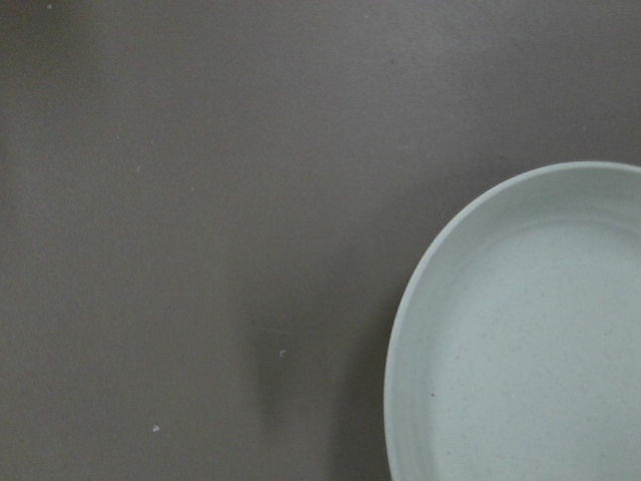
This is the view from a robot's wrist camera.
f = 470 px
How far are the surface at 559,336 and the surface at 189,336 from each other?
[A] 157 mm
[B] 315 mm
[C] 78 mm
[A]
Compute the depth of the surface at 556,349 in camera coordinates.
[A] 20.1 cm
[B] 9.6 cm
[A]
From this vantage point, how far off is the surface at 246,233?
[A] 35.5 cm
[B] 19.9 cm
[B]
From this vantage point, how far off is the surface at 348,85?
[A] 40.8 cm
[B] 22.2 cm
[B]
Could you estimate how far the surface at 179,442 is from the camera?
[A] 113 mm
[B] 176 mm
[B]
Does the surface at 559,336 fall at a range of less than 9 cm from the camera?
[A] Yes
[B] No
[B]
